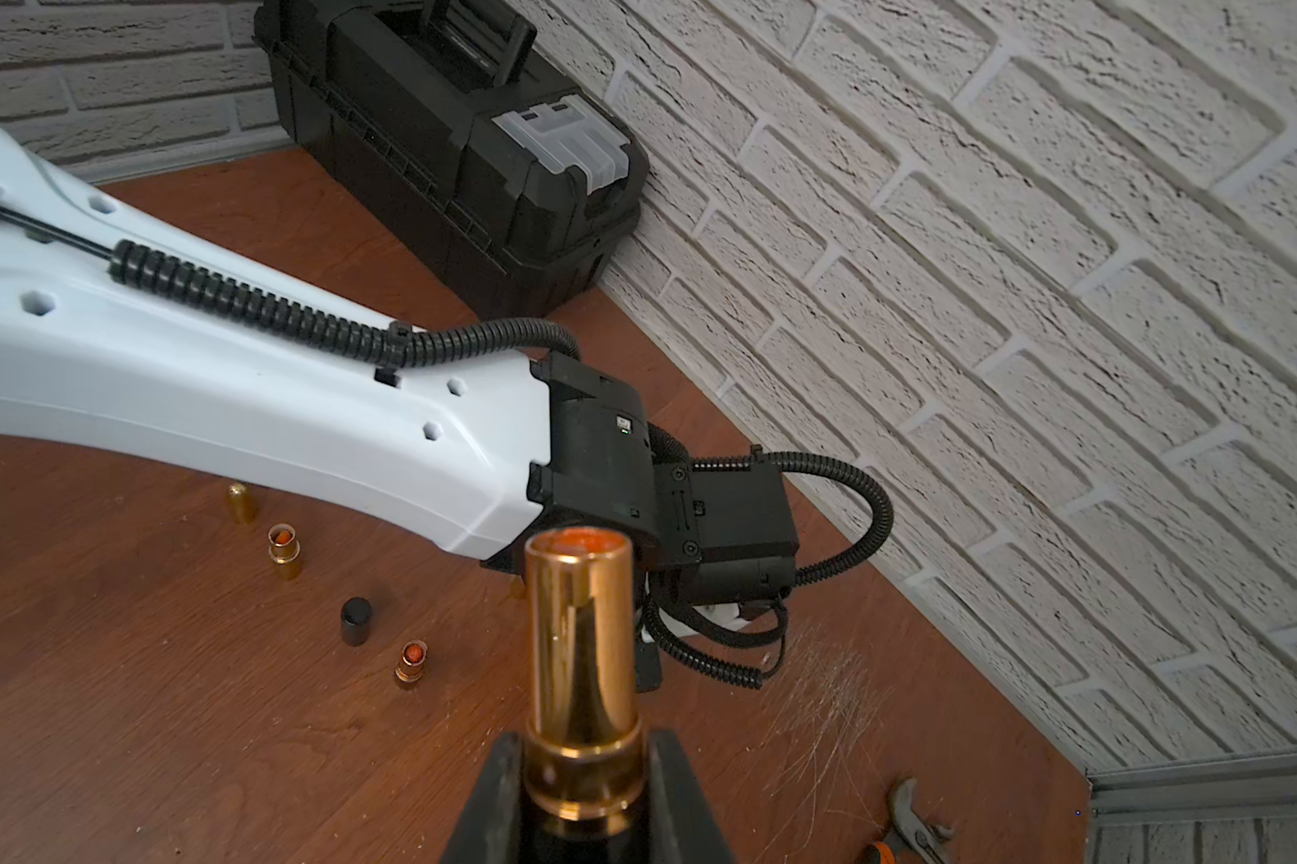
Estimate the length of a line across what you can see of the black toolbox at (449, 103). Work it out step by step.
Physical span: about 25.3 cm
Edges: (359, 199), (527, 22)
Apparent span = sqrt((527 - 359)^2 + (199 - 22)^2) = 244 px
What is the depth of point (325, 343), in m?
0.165
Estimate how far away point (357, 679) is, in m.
0.403
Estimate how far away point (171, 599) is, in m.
0.387
